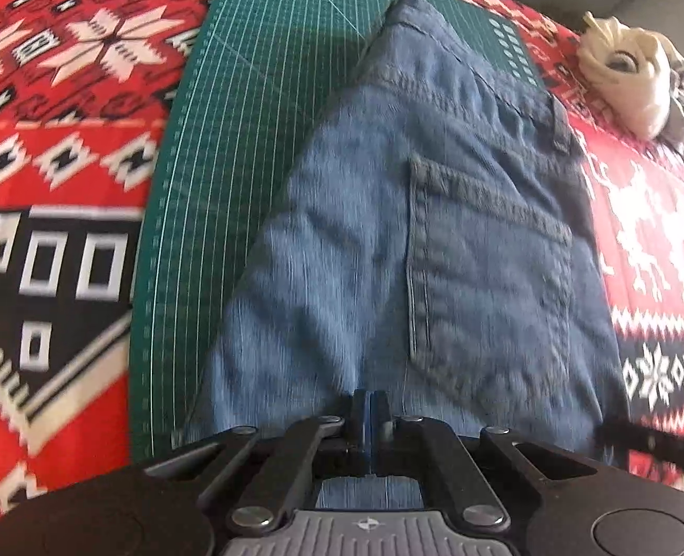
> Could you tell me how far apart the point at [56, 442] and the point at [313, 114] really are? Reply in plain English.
The distance from the point at [56, 442] to the point at [313, 114] is 21.1 cm.
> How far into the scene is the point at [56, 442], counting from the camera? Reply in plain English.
Relative to the camera, the point at [56, 442] sits at a depth of 12.4 cm.
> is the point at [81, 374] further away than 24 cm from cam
no
